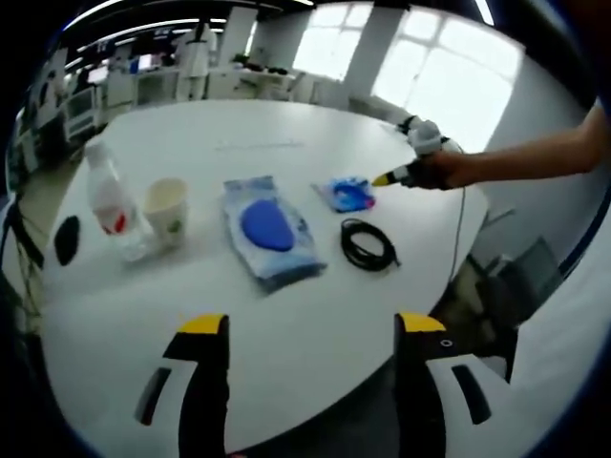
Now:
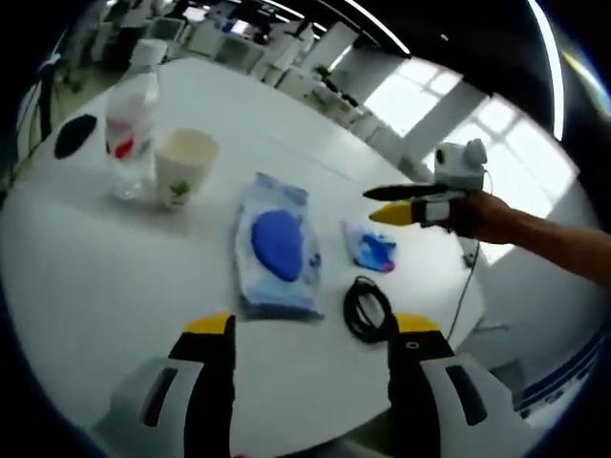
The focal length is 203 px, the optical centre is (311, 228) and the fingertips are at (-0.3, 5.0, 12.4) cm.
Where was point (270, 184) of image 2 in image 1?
[239, 186]
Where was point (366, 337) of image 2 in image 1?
[370, 266]
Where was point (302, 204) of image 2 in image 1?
[272, 187]
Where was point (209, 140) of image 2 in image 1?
[177, 181]
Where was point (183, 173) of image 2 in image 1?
[171, 213]
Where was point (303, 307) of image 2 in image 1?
[307, 263]
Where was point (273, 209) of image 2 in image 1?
[250, 203]
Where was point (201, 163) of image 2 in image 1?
[180, 199]
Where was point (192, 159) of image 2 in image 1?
[172, 201]
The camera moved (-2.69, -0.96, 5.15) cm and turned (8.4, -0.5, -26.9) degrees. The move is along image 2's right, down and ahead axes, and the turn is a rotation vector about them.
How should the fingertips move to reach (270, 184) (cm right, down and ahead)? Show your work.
Same point in image 1: (239, 186)
Lens distortion: small
With the camera's turn undone = (239, 186) rotated by (-8.4, 0.5, 26.9) degrees = (262, 189)
Parallax in x = 262 - 270 = -8 px, too small to triangulate
Depth by eye: about 31.1 cm
Right of the camera: about -6.5 cm
Down from the camera: about -6.9 cm
Offset = (right, down, depth) - fingertips = (-6.5, -6.9, 31.1) - (-0.3, 5.0, 12.4) = (-6.2, -11.9, 18.7) cm
Between the fingers? no
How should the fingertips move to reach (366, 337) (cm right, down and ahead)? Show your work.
Same point in image 1: (370, 266)
Lens distortion: too large to triangulate
Depth by eye: about 25.9 cm
Right of the camera: about 8.0 cm
Down from the camera: about 16.0 cm
Offset = (right, down, depth) - fingertips = (8.0, 16.0, 25.9) - (-0.3, 5.0, 12.4) = (8.3, 11.0, 13.5) cm
Between the fingers? no
